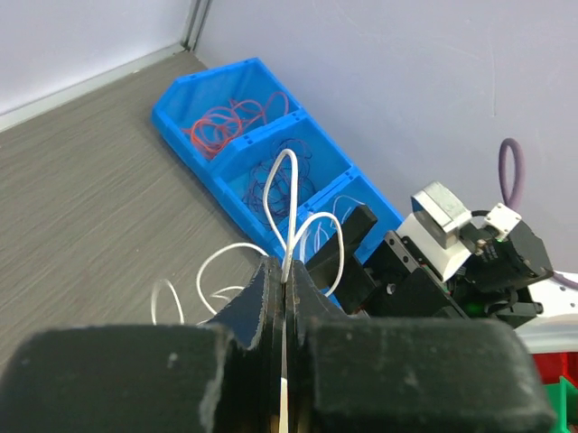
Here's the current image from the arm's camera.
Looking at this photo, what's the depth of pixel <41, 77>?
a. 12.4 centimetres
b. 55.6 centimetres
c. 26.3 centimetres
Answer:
b
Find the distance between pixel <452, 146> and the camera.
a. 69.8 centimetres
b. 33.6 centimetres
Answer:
a
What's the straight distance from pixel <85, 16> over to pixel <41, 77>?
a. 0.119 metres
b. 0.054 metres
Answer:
a
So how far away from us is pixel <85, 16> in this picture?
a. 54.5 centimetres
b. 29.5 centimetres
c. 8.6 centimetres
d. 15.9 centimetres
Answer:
a
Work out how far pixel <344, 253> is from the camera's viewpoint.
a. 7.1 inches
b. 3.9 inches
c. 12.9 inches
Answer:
c
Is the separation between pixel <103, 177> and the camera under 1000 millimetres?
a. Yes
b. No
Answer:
a
